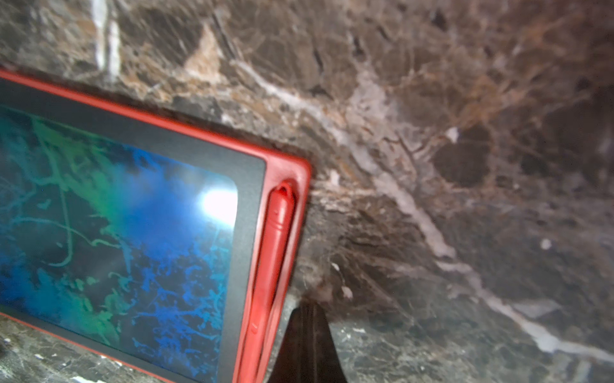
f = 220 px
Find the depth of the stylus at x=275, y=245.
~7.8 cm

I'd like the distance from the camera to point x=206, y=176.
~7.8 cm

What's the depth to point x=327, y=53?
~6.3 cm

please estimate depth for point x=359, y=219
~7.7 cm

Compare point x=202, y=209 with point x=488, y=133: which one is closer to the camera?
point x=488, y=133

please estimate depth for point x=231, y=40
~6.6 cm

